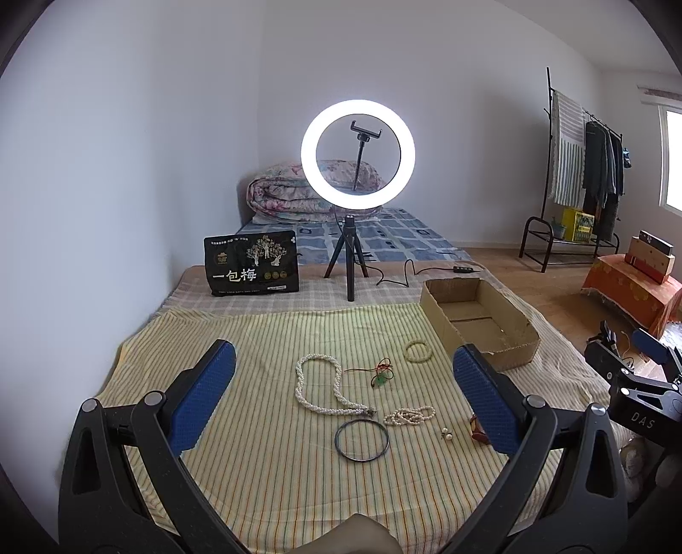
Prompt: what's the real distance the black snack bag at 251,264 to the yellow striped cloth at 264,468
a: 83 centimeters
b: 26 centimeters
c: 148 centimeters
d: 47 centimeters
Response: d

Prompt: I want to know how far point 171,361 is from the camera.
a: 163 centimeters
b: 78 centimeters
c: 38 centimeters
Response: c

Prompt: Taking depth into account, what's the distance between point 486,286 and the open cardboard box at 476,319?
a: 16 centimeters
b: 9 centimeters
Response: b

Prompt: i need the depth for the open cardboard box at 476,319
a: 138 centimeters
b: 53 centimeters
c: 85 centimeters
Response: b

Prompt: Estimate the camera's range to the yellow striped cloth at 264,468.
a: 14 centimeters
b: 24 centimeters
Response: b

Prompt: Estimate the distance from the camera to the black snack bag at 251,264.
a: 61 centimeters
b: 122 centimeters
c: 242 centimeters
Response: a

